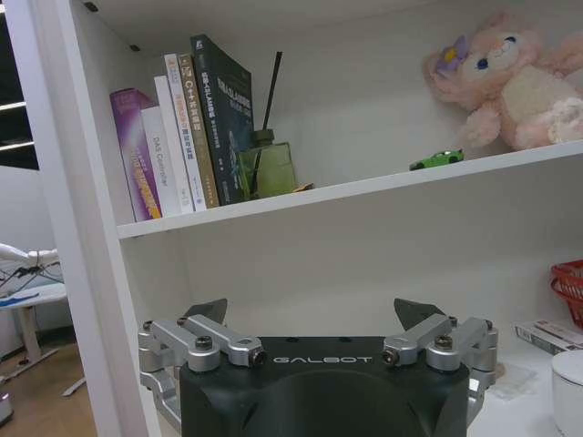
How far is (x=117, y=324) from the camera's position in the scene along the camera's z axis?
75.4 centimetres

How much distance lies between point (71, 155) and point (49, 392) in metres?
2.703

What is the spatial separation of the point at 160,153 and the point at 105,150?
76mm

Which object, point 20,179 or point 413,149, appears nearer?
point 413,149

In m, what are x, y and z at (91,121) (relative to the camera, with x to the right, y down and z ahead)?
(-0.274, -0.139, 0.485)

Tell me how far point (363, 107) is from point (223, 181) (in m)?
0.344

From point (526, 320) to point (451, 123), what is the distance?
0.428m

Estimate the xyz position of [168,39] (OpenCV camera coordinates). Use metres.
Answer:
(-0.228, -0.339, 0.655)

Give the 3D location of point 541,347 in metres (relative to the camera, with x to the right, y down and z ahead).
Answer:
(0.437, 0.218, 0.623)

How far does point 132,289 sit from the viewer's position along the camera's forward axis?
1.666 feet

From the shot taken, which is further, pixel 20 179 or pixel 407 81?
pixel 20 179

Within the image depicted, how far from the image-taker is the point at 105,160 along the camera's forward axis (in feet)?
1.634

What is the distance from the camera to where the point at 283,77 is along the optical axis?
0.713m

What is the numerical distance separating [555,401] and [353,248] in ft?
1.299

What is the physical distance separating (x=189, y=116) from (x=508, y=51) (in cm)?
53.8

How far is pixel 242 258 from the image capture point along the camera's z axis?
2.408 feet

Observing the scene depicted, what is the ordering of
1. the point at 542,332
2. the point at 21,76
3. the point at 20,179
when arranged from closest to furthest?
the point at 542,332
the point at 21,76
the point at 20,179

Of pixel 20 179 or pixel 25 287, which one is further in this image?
pixel 20 179

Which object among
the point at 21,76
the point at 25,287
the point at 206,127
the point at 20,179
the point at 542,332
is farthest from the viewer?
the point at 20,179

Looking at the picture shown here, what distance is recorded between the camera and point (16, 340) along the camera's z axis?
366.9cm

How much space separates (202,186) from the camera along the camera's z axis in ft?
1.771

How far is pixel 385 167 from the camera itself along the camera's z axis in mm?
717

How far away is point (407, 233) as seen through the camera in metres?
0.722
